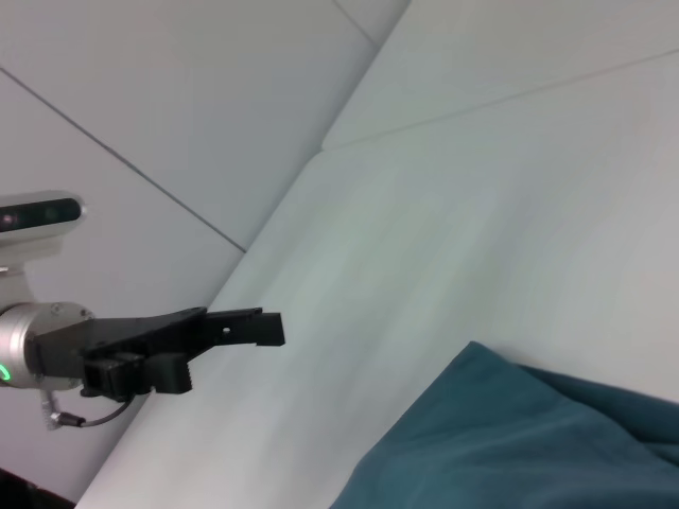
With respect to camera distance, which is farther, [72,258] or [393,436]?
[72,258]

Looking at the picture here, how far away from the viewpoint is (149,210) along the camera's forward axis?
33.75 inches

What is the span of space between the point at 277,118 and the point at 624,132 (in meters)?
0.59

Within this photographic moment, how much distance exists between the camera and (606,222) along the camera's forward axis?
1.312 ft

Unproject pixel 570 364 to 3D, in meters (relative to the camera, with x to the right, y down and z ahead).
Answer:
(0.123, 0.058, 0.354)

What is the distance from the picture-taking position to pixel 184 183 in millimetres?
879

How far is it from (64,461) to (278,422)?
0.42 metres

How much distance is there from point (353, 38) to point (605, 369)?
2.596 ft

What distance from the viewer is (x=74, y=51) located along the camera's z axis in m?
0.80

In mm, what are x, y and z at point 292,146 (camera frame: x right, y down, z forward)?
(-79, -166, 960)

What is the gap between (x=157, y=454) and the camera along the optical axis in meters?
0.72

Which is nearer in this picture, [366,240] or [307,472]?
[307,472]

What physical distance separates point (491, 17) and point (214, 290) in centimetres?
50.4

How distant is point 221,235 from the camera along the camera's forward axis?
91.0cm

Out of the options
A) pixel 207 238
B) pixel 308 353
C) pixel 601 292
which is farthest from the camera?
pixel 207 238

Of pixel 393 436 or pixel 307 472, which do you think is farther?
pixel 307 472

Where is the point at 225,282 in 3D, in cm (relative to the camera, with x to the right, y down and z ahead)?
(-17.0, 3.5, 91.1)

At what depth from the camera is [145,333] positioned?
0.34 m

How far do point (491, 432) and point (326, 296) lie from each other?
297mm

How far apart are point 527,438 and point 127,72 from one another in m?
0.70

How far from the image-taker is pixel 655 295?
0.34 metres

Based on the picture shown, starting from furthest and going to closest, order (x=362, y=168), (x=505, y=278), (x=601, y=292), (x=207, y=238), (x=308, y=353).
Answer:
(x=207, y=238) → (x=362, y=168) → (x=308, y=353) → (x=505, y=278) → (x=601, y=292)

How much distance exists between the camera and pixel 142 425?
80.6 cm
